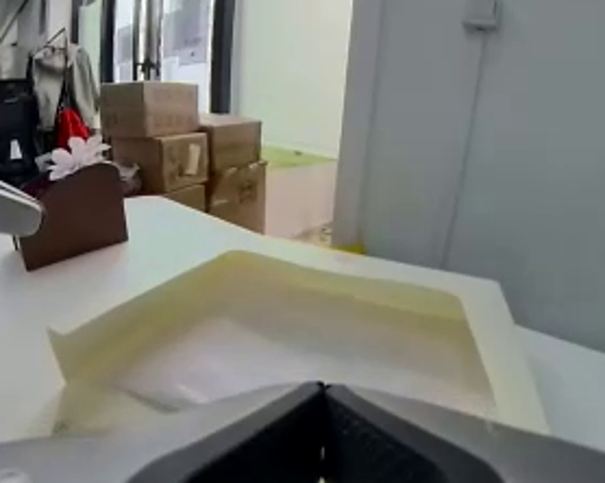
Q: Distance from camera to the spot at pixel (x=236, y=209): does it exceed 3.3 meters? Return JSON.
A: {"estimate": false}
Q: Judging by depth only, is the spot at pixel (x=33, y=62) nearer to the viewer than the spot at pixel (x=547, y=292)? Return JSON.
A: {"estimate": false}
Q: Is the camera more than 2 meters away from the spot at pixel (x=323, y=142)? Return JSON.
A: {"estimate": false}
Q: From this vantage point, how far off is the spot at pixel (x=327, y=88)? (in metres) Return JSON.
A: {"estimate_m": 1.30}
